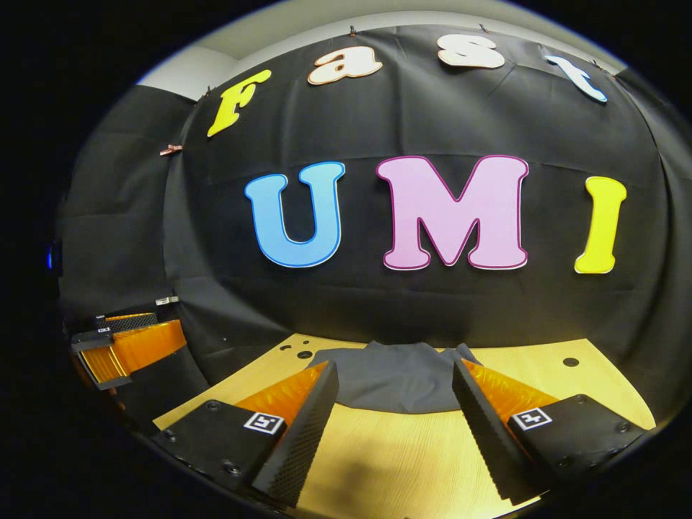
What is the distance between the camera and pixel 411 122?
15.30 inches

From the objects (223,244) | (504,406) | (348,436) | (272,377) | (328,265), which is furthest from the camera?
(223,244)

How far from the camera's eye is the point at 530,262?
388 millimetres

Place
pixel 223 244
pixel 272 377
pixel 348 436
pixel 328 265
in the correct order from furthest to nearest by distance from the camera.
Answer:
pixel 223 244
pixel 328 265
pixel 272 377
pixel 348 436

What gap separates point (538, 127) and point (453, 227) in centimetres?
33.9

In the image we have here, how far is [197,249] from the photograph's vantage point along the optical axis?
73.3cm

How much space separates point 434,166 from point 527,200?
210mm

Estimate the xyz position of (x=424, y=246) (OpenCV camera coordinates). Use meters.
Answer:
(0.164, -0.033, 0.467)

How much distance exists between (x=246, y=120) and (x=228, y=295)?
2.153ft

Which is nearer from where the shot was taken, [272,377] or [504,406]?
[504,406]

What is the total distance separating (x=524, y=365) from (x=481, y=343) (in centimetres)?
15.2

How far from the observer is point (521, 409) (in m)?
0.055

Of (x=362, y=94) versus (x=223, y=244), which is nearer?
(x=362, y=94)

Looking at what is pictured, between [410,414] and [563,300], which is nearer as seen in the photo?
[410,414]

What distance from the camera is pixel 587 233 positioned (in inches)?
11.94

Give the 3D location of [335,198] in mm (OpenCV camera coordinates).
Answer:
(-27, -154, 505)

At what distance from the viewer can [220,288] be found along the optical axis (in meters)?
0.757

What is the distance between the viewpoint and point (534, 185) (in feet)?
1.087

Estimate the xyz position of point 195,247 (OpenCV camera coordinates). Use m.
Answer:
(-0.566, -0.052, 0.727)

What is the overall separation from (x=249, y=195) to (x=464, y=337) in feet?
2.398

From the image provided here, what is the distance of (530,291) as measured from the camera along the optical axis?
40.9 centimetres

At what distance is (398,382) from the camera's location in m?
0.370

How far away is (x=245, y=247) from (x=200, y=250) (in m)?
0.250
